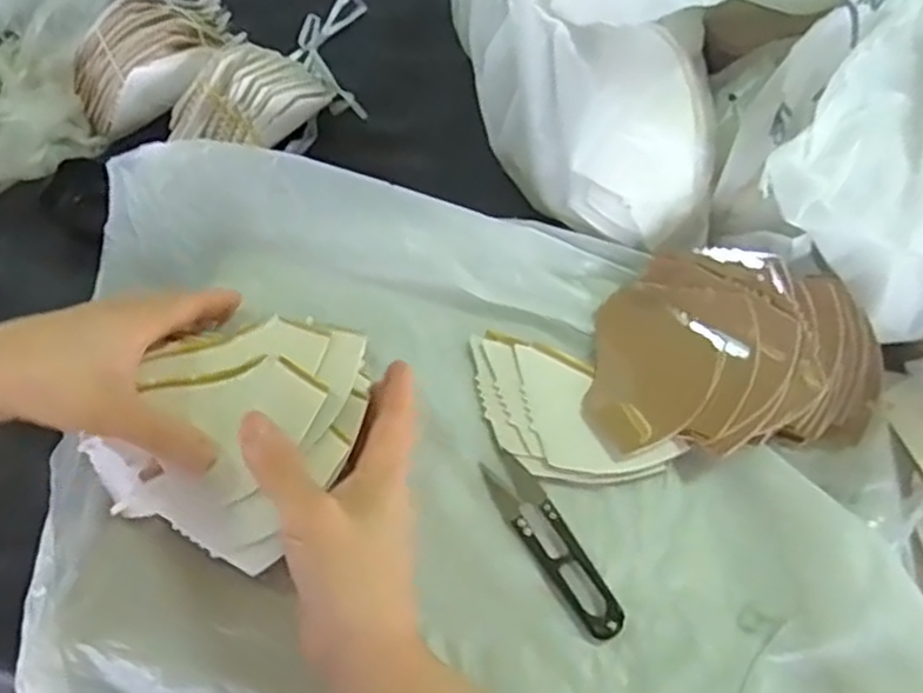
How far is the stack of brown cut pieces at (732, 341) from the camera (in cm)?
43.3
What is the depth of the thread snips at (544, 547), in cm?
39.8
